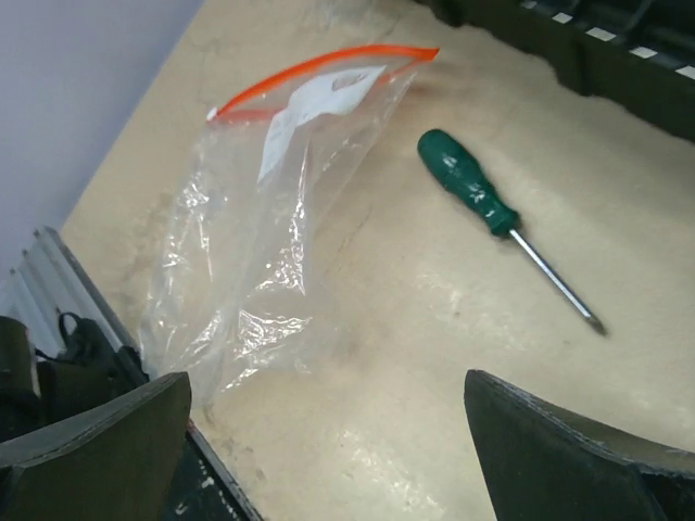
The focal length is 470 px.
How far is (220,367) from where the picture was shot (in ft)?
1.215

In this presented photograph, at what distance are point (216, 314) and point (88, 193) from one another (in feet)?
0.991

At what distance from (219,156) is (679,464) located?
17.33 inches

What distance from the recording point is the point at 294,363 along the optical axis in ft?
1.102

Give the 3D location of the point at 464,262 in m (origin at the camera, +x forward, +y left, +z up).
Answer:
(0.296, -0.072, -0.001)

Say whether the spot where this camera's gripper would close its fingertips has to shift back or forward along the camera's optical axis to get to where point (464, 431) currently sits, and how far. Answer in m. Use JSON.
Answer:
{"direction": "forward", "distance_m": 0.118}

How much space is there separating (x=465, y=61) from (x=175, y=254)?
0.987 ft

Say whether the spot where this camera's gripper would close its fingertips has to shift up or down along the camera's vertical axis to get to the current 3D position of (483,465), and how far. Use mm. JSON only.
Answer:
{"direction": "down", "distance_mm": 18}

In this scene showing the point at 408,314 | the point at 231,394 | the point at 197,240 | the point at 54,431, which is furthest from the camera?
the point at 197,240

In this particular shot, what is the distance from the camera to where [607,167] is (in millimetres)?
271

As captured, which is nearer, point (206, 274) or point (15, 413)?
point (15, 413)

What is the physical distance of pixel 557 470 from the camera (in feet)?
0.286

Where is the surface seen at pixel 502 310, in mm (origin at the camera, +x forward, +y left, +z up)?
(275, -89, -29)

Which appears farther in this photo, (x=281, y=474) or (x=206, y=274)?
(x=206, y=274)

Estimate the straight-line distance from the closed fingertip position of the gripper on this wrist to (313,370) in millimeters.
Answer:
186

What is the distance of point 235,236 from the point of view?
0.408 metres

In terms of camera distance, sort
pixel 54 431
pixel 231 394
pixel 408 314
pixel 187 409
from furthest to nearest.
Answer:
1. pixel 231 394
2. pixel 408 314
3. pixel 187 409
4. pixel 54 431

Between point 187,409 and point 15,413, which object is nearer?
point 187,409

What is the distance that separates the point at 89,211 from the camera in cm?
55.1

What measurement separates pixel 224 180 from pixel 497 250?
26.6 centimetres

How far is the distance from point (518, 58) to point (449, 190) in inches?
4.23

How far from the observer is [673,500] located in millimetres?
59

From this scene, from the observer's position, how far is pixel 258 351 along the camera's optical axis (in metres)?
0.355

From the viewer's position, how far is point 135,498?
0.102m

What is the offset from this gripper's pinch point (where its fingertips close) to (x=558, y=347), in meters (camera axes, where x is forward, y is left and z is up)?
(0.108, -0.120, -0.009)

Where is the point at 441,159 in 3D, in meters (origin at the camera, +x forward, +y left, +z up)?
(0.297, -0.058, 0.063)

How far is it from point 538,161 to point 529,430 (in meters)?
0.230
